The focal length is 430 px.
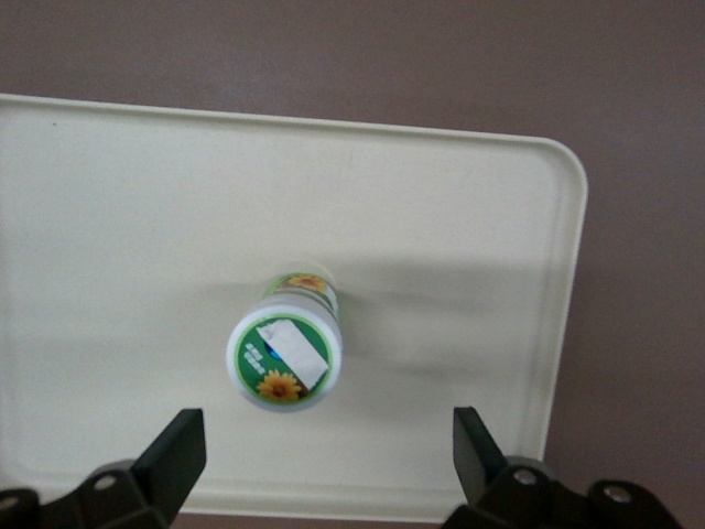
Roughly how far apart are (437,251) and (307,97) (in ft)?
0.42

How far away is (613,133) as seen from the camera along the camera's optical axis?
0.887 ft

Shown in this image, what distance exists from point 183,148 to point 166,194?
0.101 ft

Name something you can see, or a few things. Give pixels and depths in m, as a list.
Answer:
- green gum (284, 355): 0.198 m

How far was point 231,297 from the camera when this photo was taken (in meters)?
0.28

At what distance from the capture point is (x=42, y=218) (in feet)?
0.87

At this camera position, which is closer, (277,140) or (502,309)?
(277,140)

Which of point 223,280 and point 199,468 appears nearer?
point 199,468

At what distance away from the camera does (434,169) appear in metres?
0.27

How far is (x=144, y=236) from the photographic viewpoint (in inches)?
10.63

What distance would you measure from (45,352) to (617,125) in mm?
403

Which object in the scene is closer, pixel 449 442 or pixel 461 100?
pixel 461 100

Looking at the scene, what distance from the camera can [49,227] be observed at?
0.876 feet

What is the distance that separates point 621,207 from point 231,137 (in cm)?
25.7

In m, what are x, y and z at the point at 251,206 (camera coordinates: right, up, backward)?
(-0.067, 0.037, -0.269)

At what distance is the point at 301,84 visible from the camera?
259 mm

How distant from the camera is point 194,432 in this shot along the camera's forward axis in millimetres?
131

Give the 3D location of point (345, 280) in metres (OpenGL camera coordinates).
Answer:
(-0.008, -0.010, -0.280)
